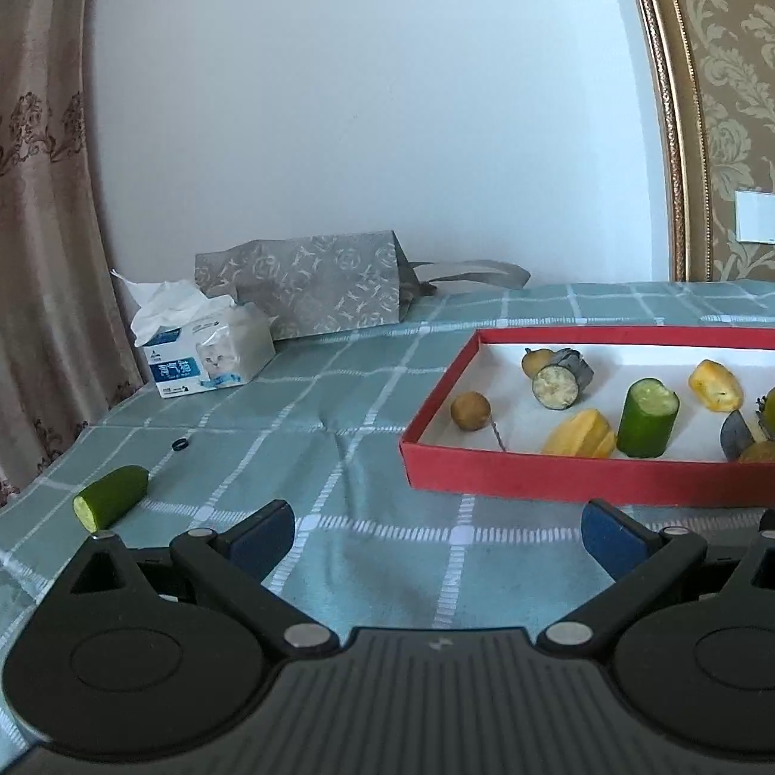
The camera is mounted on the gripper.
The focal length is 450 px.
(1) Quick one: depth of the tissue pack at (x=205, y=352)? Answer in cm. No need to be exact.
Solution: Its depth is about 43 centimeters.
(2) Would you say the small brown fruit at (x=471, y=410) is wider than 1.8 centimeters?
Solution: Yes
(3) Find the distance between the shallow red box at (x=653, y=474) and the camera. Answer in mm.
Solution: It's about 204 millimeters away.
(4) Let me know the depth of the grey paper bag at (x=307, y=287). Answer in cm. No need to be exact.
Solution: About 53 centimeters.
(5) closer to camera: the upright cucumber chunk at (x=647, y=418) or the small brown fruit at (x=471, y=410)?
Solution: The upright cucumber chunk, by the look of it.
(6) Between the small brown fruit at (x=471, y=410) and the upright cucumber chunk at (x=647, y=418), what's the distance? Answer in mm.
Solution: Roughly 117 millimeters in a straight line.
